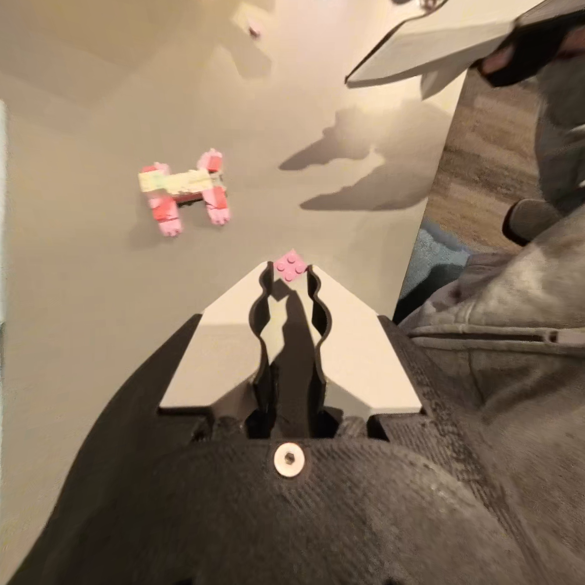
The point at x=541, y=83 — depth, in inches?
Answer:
Maybe 7 in.
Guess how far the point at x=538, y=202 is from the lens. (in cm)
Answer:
Maybe 35 cm.
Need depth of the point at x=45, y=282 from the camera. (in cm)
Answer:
About 19 cm from the camera.
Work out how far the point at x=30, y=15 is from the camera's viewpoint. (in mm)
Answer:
Depth: 236 mm.
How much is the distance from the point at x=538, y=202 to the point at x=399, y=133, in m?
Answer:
Just about 0.26 m.
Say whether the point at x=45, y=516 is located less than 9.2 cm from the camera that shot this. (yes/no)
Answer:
no
